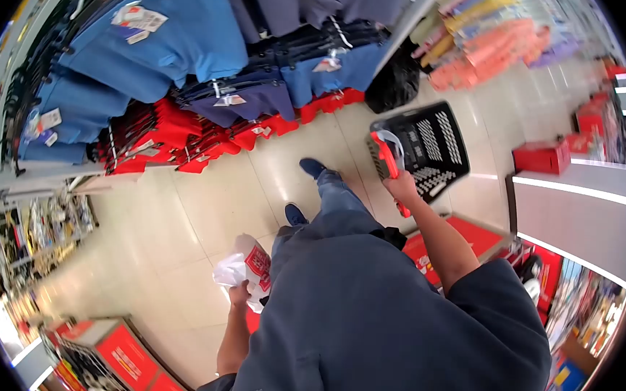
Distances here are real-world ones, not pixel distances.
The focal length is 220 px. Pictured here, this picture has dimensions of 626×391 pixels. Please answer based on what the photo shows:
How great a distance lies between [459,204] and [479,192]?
221mm

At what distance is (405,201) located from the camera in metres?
0.501

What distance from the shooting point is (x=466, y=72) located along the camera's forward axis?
2.112ft

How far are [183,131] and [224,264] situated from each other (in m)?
0.487

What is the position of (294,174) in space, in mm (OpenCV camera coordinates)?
(-113, -132, 1370)

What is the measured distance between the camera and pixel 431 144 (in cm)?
115.5

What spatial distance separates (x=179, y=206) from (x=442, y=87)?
5.794 ft

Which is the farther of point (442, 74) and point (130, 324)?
point (130, 324)

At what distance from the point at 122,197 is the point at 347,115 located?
73.22 inches

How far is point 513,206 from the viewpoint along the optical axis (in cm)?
140.4

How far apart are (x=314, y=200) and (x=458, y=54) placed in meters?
1.077

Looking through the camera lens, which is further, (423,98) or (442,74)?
(423,98)

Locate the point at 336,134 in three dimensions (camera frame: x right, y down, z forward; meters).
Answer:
(0.146, -0.378, 1.354)

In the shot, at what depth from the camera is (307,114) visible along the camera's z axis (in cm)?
104.5

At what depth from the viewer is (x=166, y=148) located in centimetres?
67.8

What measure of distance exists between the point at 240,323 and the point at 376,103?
1.294 m

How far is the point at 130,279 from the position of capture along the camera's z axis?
1421 mm

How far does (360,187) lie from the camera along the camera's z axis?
1406mm

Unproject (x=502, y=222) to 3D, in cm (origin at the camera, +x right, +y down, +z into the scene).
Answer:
(176.9, 26.8, 151.0)

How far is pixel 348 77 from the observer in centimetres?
69.3
